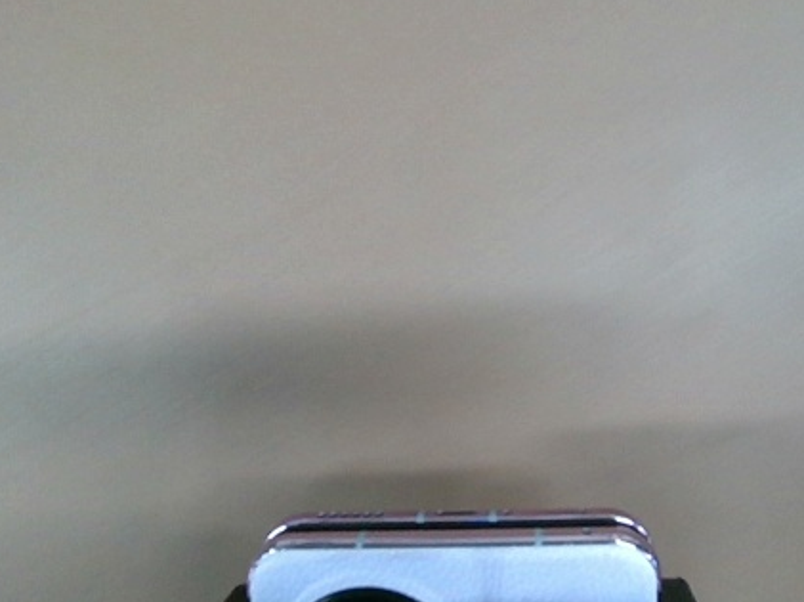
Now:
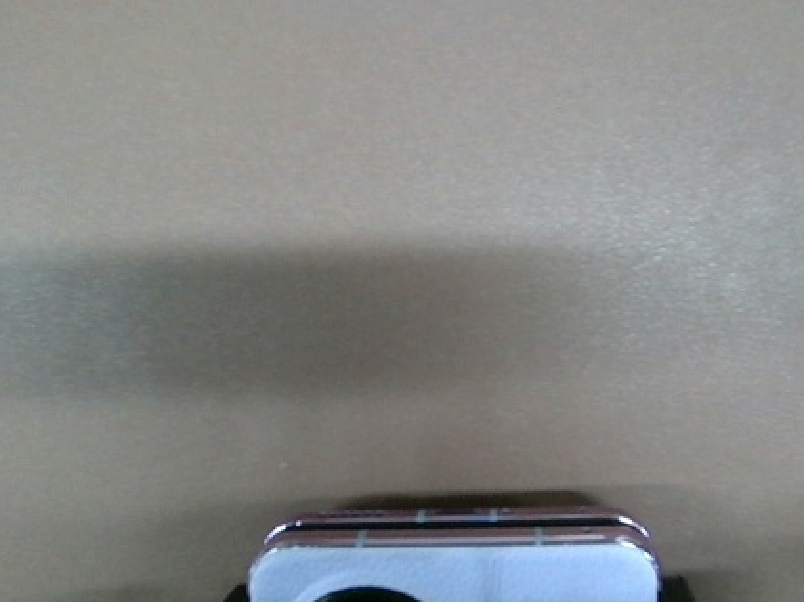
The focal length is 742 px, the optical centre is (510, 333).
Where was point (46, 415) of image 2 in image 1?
out of view
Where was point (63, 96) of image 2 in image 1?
out of view
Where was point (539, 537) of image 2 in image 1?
moved
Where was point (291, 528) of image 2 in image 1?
on the gripper
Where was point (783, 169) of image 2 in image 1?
out of view
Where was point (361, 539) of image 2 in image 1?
moved
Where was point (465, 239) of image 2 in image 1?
out of view
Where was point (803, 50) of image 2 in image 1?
out of view
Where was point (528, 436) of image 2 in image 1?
out of view
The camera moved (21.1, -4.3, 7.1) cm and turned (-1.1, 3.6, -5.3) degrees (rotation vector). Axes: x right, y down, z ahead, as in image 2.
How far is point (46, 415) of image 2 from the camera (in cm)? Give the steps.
Same point in image 1: out of view, so can't triangulate
Depth ≈ 15.1 cm
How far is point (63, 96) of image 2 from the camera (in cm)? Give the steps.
Same point in image 1: out of view, so can't triangulate
Depth ≈ 14.8 cm
